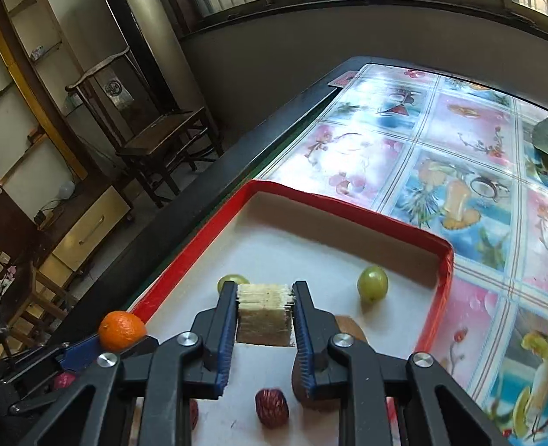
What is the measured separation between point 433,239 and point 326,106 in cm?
29.9

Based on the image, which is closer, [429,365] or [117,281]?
[429,365]

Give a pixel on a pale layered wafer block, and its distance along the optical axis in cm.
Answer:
[264,312], 10.5 cm

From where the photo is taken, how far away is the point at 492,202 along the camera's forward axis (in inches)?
7.94

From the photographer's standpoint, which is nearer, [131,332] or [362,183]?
[131,332]

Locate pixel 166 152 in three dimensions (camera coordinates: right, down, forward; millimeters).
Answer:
(-551, -366, 1271)

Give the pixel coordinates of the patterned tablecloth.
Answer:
(478, 153)

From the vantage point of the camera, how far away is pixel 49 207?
138.9 cm

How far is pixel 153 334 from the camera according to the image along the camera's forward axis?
204 mm

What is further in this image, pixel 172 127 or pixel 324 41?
pixel 172 127

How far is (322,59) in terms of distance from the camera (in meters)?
1.148

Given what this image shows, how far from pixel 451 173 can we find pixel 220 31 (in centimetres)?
162.5

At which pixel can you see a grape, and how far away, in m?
(372, 283), 0.171 m

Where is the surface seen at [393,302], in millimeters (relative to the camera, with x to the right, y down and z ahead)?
(88, 58, 177)

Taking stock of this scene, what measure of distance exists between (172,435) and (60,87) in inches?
76.95

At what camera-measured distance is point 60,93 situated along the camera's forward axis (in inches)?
45.33

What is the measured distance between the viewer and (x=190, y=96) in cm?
161.2

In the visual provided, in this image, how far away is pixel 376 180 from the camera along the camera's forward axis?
26.3cm

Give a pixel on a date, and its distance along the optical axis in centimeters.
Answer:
(271,407), 13.6 centimeters

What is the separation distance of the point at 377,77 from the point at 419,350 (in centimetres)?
43.5

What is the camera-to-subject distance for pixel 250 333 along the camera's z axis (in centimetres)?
11.0
